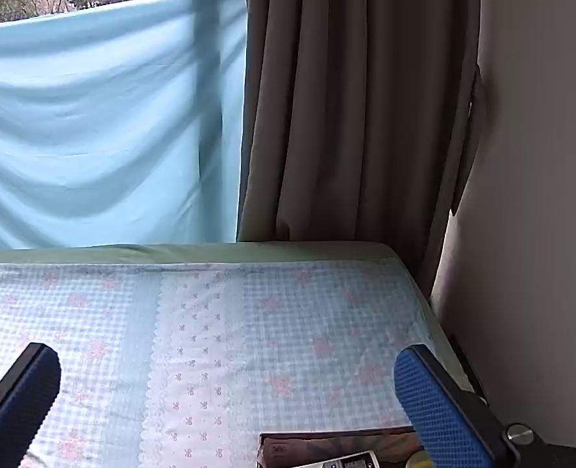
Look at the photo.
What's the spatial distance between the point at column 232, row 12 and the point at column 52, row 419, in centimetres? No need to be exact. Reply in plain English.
The distance separating the point at column 232, row 12 and the point at column 52, row 419 is roughly 101 cm.

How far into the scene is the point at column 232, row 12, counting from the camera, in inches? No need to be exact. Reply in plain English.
The point at column 232, row 12 sits 36 in from the camera.

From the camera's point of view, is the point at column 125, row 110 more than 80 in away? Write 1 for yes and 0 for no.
0

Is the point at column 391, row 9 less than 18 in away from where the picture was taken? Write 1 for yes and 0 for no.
0

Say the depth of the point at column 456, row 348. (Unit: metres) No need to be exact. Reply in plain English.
The point at column 456, row 348 is at a depth of 1.00 m.

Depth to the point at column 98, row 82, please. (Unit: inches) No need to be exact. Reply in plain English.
Along the camera's viewing axis, the point at column 98, row 82 is 37 in out.

